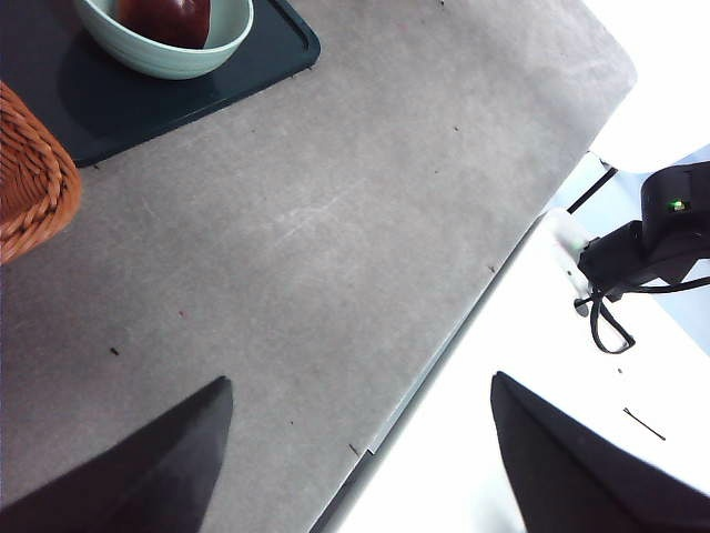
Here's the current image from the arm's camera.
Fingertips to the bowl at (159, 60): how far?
0.298 m
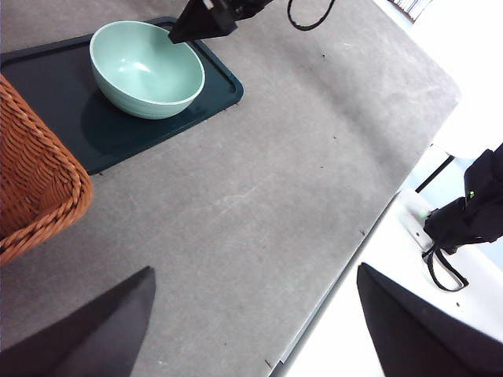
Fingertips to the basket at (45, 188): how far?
0.252 m
